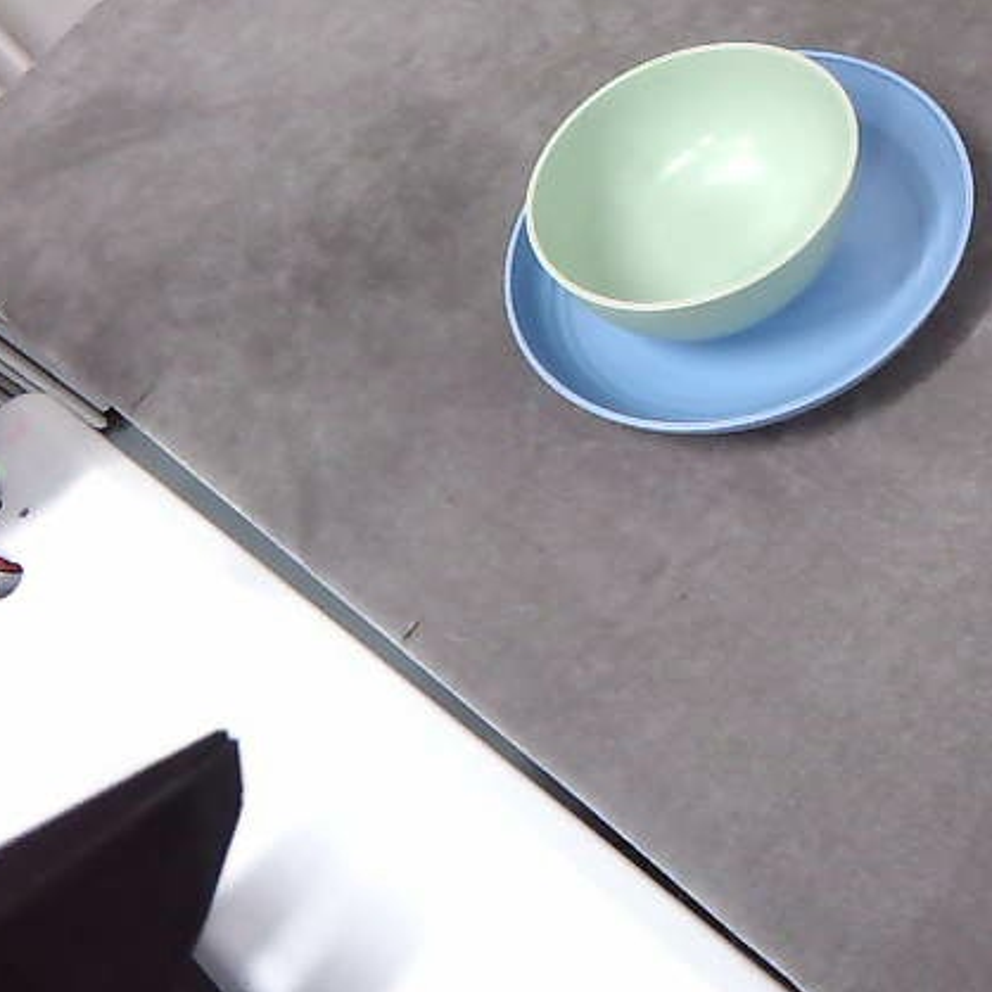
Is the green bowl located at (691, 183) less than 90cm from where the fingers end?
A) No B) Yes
B
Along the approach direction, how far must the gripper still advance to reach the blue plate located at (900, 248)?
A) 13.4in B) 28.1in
A
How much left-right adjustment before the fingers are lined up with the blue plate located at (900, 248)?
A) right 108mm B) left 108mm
A
